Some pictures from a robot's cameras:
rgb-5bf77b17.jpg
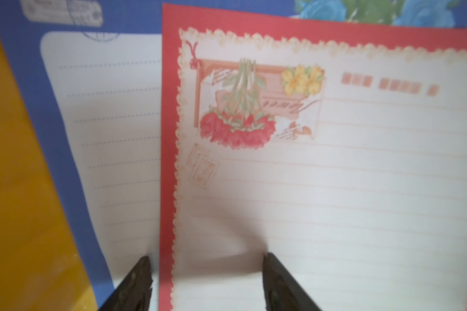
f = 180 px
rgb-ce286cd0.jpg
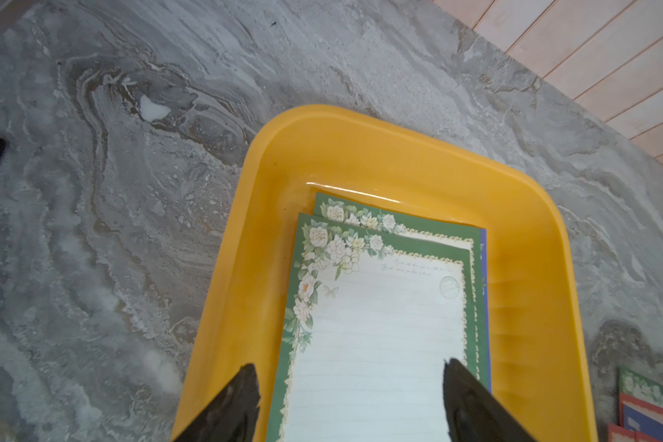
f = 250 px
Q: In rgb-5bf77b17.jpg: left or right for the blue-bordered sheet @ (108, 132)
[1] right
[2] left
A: [2] left
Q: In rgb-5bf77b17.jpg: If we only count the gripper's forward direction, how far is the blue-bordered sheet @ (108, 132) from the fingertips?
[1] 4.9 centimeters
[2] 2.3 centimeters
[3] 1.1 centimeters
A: [3] 1.1 centimeters
